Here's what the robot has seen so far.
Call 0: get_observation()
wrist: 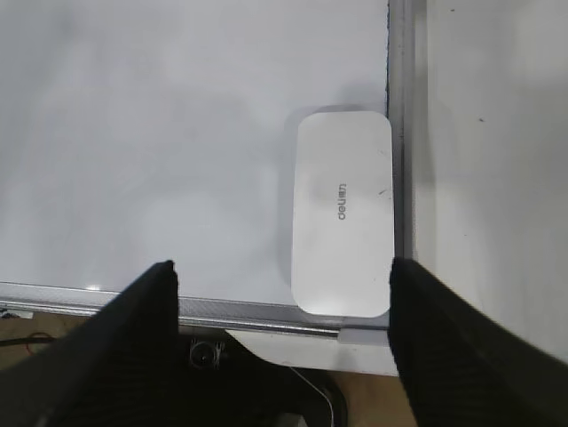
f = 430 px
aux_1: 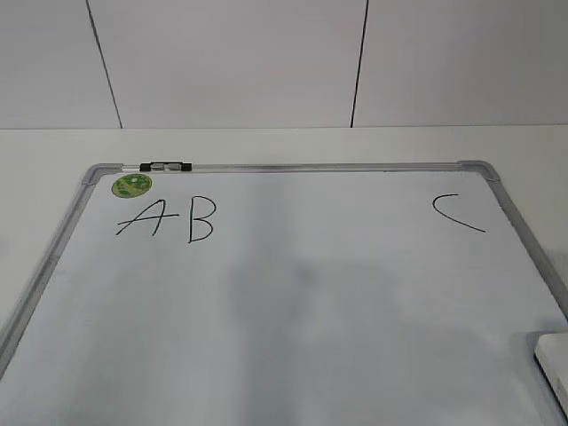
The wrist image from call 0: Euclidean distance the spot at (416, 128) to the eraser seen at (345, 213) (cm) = 9.8
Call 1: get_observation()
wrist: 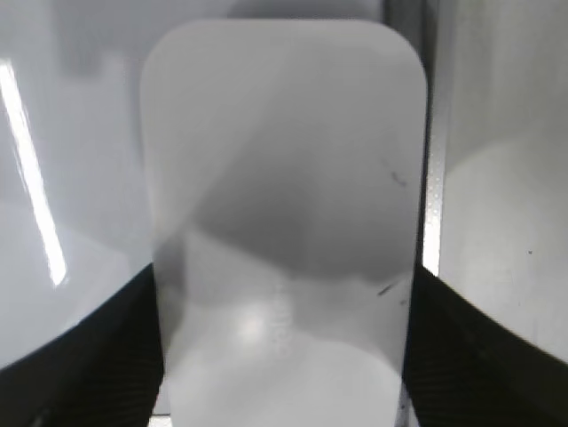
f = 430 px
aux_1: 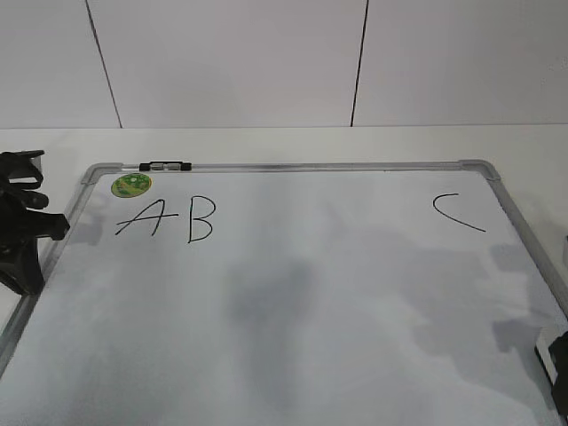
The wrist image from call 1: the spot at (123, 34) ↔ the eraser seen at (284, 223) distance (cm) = 7.0
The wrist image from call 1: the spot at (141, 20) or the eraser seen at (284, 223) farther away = spot at (141, 20)
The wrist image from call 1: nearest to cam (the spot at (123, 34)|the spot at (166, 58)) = spot at (166, 58)
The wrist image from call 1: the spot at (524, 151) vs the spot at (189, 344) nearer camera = spot at (189, 344)
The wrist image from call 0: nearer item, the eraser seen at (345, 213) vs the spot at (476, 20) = eraser seen at (345, 213)
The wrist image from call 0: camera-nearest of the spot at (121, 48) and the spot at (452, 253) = spot at (452, 253)
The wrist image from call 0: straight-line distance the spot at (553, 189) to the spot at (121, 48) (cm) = 34.4
